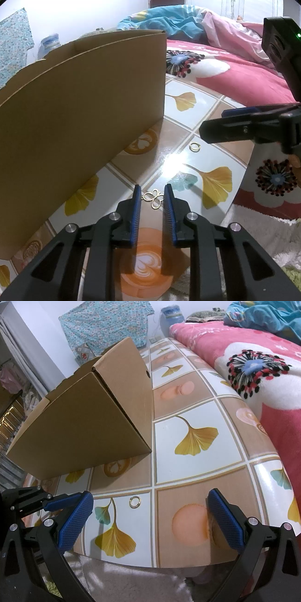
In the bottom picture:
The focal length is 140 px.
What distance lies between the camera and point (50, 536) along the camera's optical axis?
0.174 feet

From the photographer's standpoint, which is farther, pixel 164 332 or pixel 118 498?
pixel 164 332

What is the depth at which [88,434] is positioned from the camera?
0.140 metres

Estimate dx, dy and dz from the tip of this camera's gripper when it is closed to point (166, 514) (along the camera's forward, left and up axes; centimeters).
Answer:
(-0.9, -1.3, -1.8)

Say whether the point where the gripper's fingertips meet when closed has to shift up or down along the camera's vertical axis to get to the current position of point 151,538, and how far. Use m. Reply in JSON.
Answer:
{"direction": "down", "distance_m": 0.040}

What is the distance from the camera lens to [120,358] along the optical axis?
14.4 centimetres

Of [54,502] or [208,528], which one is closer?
[208,528]

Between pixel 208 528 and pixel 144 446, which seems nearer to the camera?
pixel 208 528

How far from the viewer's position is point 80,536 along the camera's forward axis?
0.141m

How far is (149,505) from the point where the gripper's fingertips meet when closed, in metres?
0.015

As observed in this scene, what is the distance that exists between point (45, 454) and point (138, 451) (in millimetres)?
141

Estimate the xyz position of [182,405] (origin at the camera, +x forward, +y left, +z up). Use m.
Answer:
(0.186, -0.045, 0.063)

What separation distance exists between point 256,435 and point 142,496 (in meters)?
0.134

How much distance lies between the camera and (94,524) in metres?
0.144

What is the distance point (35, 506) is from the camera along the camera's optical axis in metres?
0.131

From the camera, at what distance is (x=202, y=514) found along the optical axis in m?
0.103

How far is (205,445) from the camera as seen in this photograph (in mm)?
137

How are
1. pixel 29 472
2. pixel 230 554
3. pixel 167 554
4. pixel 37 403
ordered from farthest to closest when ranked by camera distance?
1. pixel 37 403
2. pixel 29 472
3. pixel 167 554
4. pixel 230 554

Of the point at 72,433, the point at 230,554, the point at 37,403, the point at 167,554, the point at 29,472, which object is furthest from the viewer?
the point at 37,403

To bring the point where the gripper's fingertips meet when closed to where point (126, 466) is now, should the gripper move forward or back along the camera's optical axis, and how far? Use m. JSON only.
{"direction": "forward", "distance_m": 0.045}

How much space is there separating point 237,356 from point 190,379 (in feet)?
0.355

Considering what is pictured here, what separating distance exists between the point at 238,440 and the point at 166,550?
0.121m

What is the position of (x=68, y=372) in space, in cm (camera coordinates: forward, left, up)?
(150.8, 114.6, 110.6)

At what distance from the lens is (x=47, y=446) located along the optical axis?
0.153 meters

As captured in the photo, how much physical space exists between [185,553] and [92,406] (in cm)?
14.7

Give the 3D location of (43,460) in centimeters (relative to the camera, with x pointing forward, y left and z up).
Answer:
(18.3, 17.4, -1.4)

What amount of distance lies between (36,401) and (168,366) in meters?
2.089
